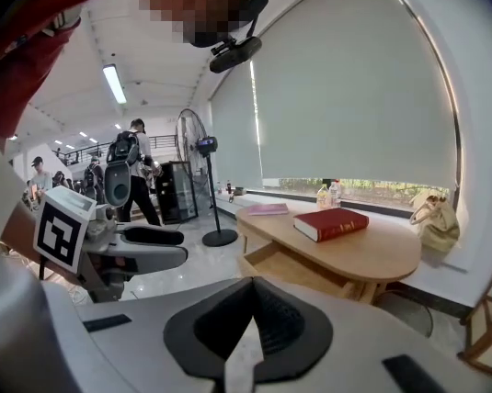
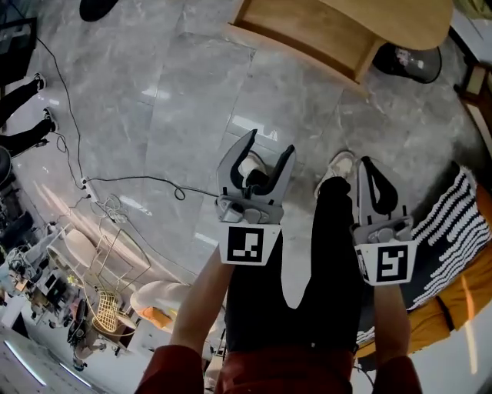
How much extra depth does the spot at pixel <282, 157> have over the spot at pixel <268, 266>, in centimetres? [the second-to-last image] about 93.6 centimeters
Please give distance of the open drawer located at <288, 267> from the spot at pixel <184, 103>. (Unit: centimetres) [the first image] about 454.4 centimeters
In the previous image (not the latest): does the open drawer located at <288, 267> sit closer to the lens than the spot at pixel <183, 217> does yes
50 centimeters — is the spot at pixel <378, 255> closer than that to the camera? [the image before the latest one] yes
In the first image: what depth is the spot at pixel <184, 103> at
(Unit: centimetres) about 345.2 centimeters
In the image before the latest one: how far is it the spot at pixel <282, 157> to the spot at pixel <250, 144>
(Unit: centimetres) about 62.1 centimeters
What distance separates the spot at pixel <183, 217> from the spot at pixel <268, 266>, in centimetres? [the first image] about 222.4 centimeters
